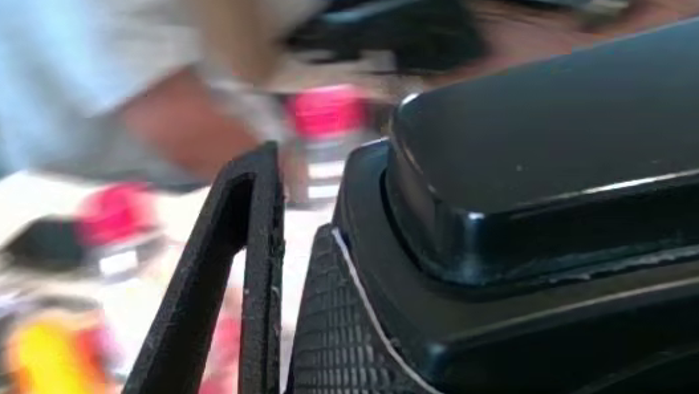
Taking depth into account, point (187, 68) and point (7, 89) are 0.228 m apart.
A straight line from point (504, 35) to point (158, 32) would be 0.519 m long.
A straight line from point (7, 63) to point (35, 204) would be 0.170 m long.
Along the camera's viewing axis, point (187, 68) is 0.941 m out.
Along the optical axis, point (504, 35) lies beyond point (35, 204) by 0.289 m.
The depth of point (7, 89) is 0.987 m.
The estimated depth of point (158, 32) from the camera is 0.926 m.
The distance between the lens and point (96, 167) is 1.004 m.
